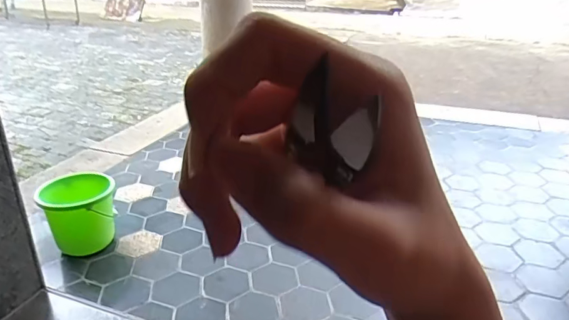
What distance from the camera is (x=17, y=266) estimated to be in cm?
108.4

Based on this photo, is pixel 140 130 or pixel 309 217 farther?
pixel 140 130

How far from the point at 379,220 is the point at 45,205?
1461 millimetres

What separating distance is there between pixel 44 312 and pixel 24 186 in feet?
3.096

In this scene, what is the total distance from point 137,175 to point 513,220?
1.548 m

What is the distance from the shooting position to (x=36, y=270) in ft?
3.735

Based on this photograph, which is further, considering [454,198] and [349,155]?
[454,198]

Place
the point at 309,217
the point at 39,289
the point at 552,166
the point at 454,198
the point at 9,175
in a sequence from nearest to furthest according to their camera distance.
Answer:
1. the point at 309,217
2. the point at 9,175
3. the point at 39,289
4. the point at 454,198
5. the point at 552,166

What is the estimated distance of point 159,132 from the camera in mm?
2565

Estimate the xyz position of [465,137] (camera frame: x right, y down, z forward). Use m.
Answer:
(0.979, -0.123, 2.488)

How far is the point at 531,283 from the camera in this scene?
4.597 feet

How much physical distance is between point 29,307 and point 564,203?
6.177ft

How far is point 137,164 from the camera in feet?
7.012

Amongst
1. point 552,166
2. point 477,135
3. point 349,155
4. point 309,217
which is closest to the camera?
point 309,217

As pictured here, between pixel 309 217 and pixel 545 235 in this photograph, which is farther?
pixel 545 235

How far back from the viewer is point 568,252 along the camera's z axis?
1.542 meters

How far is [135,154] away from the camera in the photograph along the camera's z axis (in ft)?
7.281

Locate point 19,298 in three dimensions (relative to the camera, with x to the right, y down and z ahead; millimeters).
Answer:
(-638, 333, 1105)

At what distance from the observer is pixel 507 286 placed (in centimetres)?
137.3

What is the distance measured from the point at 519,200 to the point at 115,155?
1.810 metres

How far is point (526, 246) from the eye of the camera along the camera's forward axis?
1.567 meters

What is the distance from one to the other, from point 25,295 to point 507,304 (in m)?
1.280

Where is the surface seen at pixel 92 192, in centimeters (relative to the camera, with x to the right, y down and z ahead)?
(-61.7, 10.3, 147.6)
